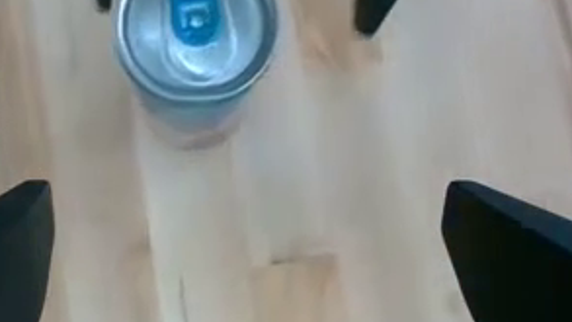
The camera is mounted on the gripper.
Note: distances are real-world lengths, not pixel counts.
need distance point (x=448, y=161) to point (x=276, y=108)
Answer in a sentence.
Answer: The actual distance between point (x=448, y=161) and point (x=276, y=108) is close to 3.6 inches.
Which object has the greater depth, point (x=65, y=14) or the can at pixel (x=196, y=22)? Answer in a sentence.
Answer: Of point (x=65, y=14) and the can at pixel (x=196, y=22), the one sitting further away is point (x=65, y=14).
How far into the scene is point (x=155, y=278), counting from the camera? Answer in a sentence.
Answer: The camera's distance to point (x=155, y=278) comes out to 12.4 inches.
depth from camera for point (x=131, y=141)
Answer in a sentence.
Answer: The range from the camera to point (x=131, y=141) is 12.6 inches.
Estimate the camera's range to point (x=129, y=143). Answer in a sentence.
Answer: The depth of point (x=129, y=143) is 12.6 inches.
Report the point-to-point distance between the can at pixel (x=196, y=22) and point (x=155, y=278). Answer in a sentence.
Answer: The straight-line distance between the can at pixel (x=196, y=22) and point (x=155, y=278) is 6.3 inches.
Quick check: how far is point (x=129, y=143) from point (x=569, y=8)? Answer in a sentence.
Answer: The segment joining point (x=129, y=143) and point (x=569, y=8) has a length of 9.7 inches.
